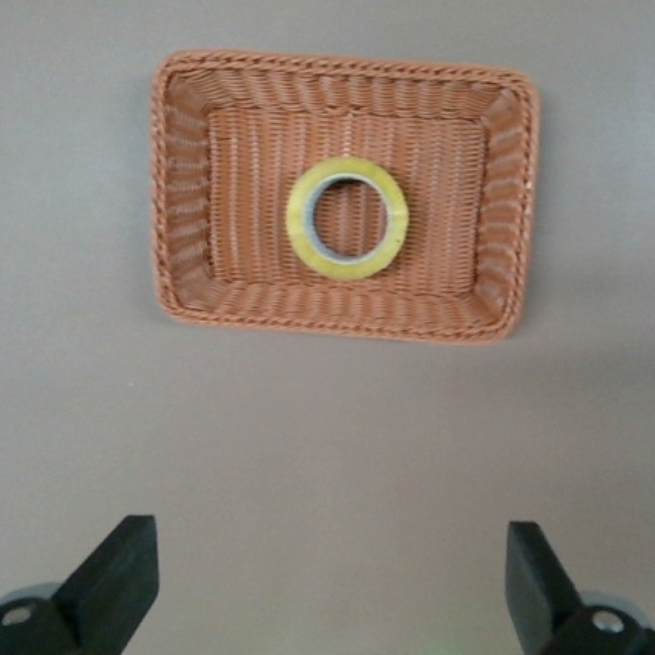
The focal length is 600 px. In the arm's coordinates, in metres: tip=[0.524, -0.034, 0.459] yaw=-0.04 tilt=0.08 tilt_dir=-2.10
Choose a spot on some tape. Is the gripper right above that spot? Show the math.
Tape: at (333, 169)
Where the gripper would land: (376, 327)
Offset right in the picture ~ -0.038 m
Offset up in the picture ~ 0.149 m
Picture right, in the arm's axes = (cos(yaw), sin(yaw)) = (cos(-0.04), sin(-0.04)) = (0.999, -0.040)
Picture up, in the arm's axes = (-sin(yaw), cos(yaw)) = (0.040, 0.999)
Move = offset right * picture right + offset up * picture up = -0.038 * (0.999, -0.040) + 0.149 * (0.040, 0.999) = (-0.032, 0.150) m
Target = tip + move = (0.524, -0.034) + (-0.032, 0.150) = (0.492, 0.116) m
Distance to move = sqrt((-0.032)**2 + 0.150**2) = 0.153 m
Lined up (within 0.02 m)? 0.153 >= 0.02, so no
